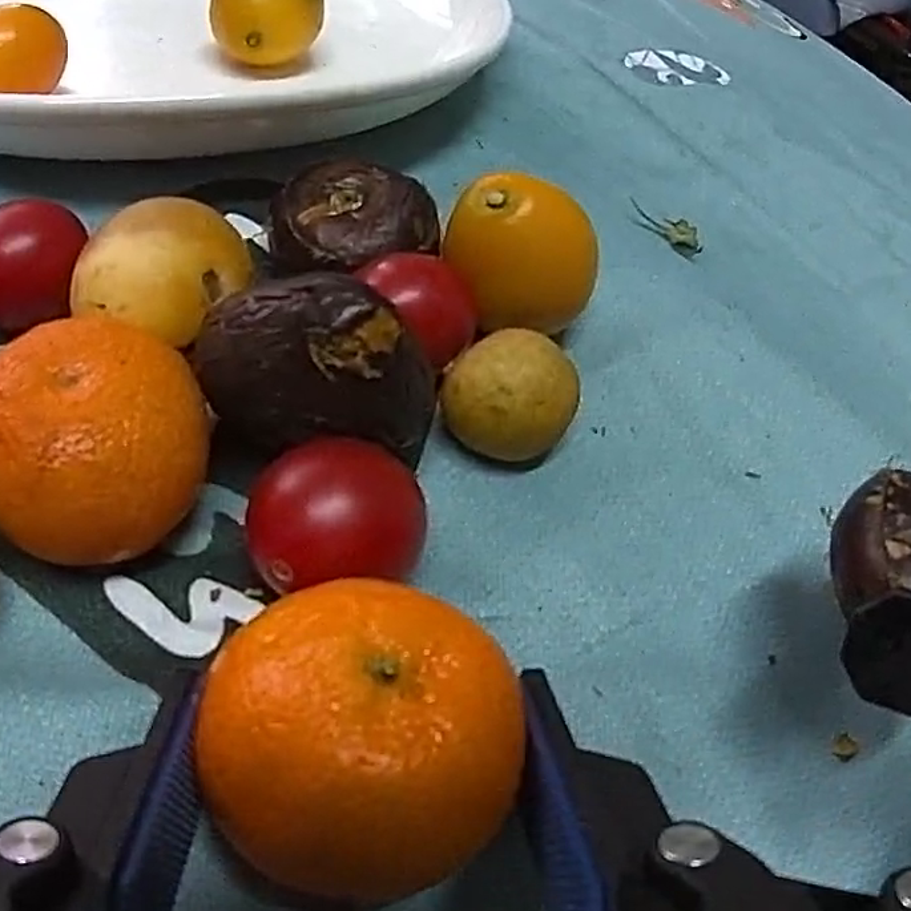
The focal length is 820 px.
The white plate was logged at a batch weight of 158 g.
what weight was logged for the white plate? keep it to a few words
158 g

How far should the jaws open to grab the large orange mandarin at pixel x=362, y=738?
4.3 centimetres

Depth of the large orange mandarin at pixel x=362, y=738 from the viewer?
9.2 centimetres

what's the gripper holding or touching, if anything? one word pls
Mandarin

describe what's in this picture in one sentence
A gripper's jaws sit around an orange citrus fruit on a teal patterned cloth, with red and yellow tomatoes, dark wrinkled fruits, another orange citrus and a white plate nearby.

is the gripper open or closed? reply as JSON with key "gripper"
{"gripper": "open"}

